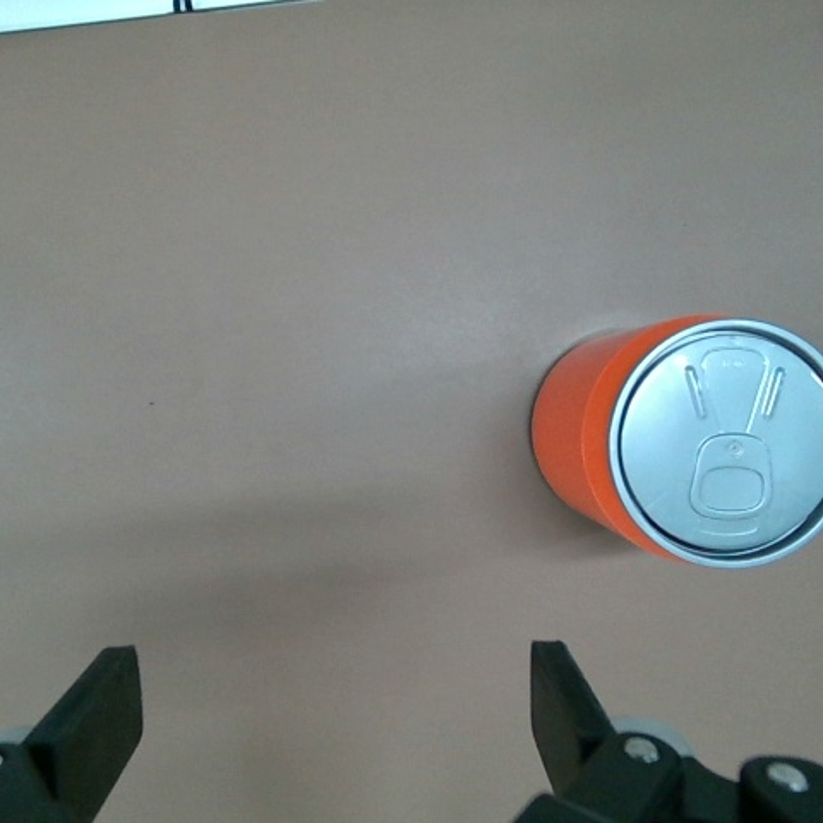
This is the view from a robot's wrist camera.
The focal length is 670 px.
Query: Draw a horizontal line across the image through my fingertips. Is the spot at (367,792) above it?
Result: No
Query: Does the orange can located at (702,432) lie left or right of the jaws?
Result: Right
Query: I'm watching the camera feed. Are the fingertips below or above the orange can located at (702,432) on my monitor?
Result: Below
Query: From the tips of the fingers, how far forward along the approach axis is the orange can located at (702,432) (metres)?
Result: ~0.274 m
